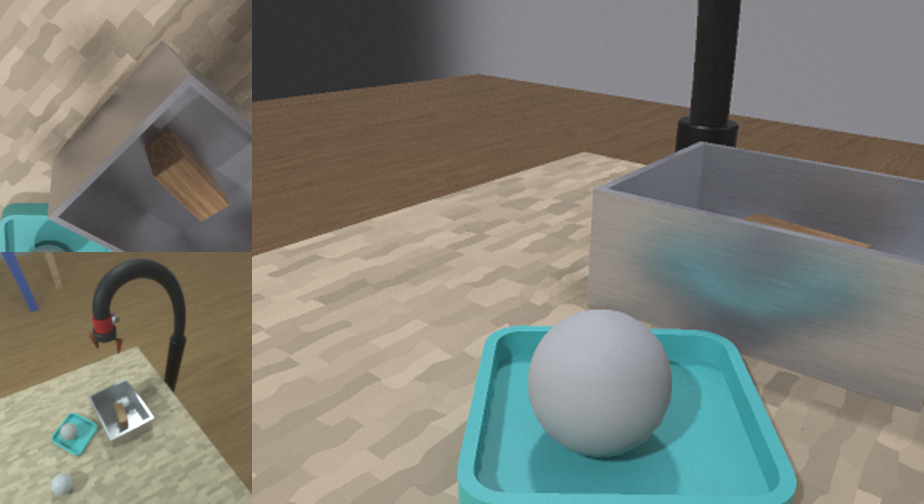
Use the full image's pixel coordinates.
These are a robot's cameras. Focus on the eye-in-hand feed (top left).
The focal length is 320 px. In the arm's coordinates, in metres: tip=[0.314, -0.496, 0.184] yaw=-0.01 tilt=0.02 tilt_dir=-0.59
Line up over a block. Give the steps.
Block: pixel (185, 176)
Spot straight below the gripper: (87, 35)
Error right in the picture ≈ 0.092 m
Error up in the picture ≈ -0.127 m
Picture right, in the arm's axes = (cos(yaw), sin(yaw)) = (cos(-0.01), sin(-0.01)) = (1.000, -0.010)
Picture up, in the arm's axes = (-sin(yaw), cos(yaw)) = (0.010, 1.000)
Move = error right × picture right + error up × picture up = 0.092 × (1.000, -0.010) + (-0.127) × (0.010, 1.000) = (0.091, -0.128) m
Target = tip + move = (0.314, -0.496) + (0.091, -0.128) = (0.405, -0.624) m
Length of the move = √(0.091² + (-0.128)²) = 0.157 m
Lined up already (within 0.02 m)? 0.157 ≥ 0.02, so no
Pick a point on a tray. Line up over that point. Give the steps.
Tray: pixel (47, 233)
Spot straight below the gripper: (87, 35)
Error right in the picture ≈ -0.054 m
Error up in the picture ≈ -0.260 m
Picture right, in the arm's axes = (cos(yaw), sin(yaw)) = (cos(-0.01), sin(-0.01)) = (1.000, -0.010)
Picture up, in the arm's axes = (-sin(yaw), cos(yaw)) = (0.010, 1.000)
Move = error right × picture right + error up × picture up = -0.054 × (1.000, -0.010) + (-0.260) × (0.010, 1.000) = (-0.057, -0.259) m
Target = tip + move = (0.314, -0.496) + (-0.057, -0.259) = (0.257, -0.755) m
Length of the move = √((-0.057)² + (-0.259)²) = 0.265 m
Lined up already (within 0.02 m)? 0.265 ≥ 0.02, so no
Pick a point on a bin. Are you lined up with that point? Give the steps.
Bin: pixel (151, 210)
Spot straight below the gripper: (87, 35)
Error right in the picture ≈ 0.077 m
Error up in the picture ≈ -0.225 m
Picture right, in the arm's axes = (cos(yaw), sin(yaw)) = (cos(-0.01), sin(-0.01)) = (1.000, -0.010)
Picture up, in the arm's axes = (-sin(yaw), cos(yaw)) = (0.010, 1.000)
Move = error right × picture right + error up × picture up = 0.077 × (1.000, -0.010) + (-0.225) × (0.010, 1.000) = (0.075, -0.226) m
Target = tip + move = (0.314, -0.496) + (0.075, -0.226) = (0.389, -0.722) m
Length of the move = √(0.075² + (-0.226)²) = 0.238 m
Lined up (within 0.02 m)? 0.238 ≥ 0.02, so no
